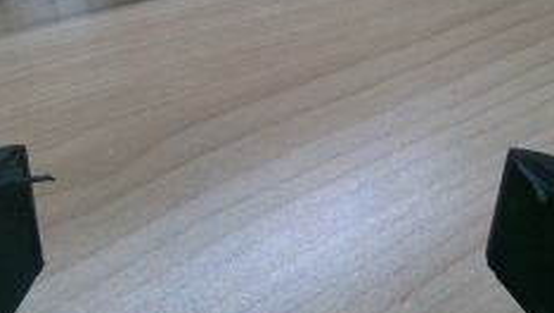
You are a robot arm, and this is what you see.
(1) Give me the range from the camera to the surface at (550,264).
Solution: 0.08 m.
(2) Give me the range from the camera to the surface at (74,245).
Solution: 0.13 m.
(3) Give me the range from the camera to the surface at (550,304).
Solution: 0.08 m.
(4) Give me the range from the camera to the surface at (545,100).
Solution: 0.20 m.
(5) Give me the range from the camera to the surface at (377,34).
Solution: 0.20 m.
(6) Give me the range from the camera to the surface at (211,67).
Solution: 0.18 m.
